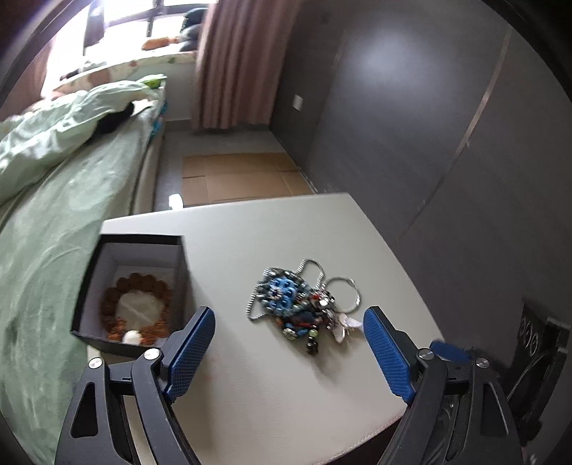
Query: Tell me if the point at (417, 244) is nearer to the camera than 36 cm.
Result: no
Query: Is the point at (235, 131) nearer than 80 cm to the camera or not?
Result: no
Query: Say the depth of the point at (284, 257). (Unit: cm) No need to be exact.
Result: 28 cm
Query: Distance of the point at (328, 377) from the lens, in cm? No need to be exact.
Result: 19 cm
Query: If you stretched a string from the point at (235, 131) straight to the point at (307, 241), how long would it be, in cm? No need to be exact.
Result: 152 cm
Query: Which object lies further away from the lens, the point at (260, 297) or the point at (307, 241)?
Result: the point at (307, 241)
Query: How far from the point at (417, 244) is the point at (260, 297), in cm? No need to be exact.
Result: 59 cm
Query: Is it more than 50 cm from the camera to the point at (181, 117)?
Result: yes
